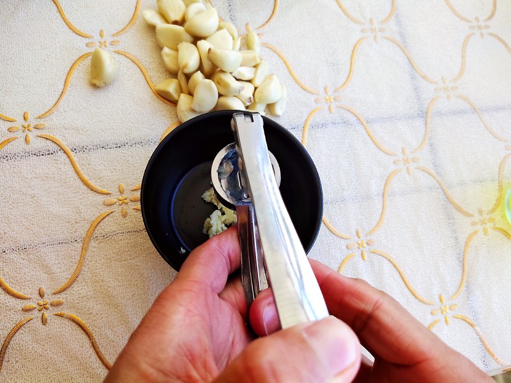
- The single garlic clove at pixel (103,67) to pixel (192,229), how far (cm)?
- About 13.6 cm
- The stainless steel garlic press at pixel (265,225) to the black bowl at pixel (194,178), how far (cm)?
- About 14.0 cm
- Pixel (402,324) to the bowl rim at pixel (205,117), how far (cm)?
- About 17.4 cm
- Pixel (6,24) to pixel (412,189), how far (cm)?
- About 34.0 cm
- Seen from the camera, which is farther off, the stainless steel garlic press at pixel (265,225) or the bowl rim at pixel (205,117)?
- The bowl rim
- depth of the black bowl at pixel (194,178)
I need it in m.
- About 0.382 m
